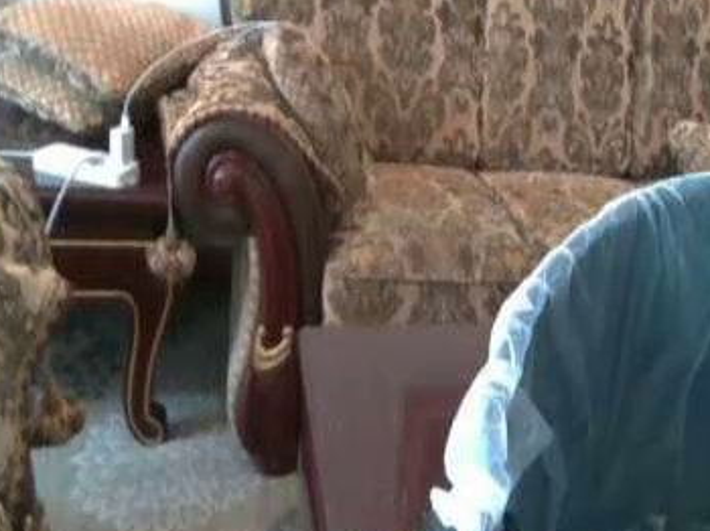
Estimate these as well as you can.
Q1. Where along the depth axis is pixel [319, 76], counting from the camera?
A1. approx. 1.56 metres

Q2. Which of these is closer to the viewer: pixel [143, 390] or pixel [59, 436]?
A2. pixel [59, 436]

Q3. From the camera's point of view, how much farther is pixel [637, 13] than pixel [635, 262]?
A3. approx. 1.84 metres

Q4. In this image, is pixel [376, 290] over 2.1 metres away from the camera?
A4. no

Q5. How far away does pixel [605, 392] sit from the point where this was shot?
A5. approx. 0.26 metres

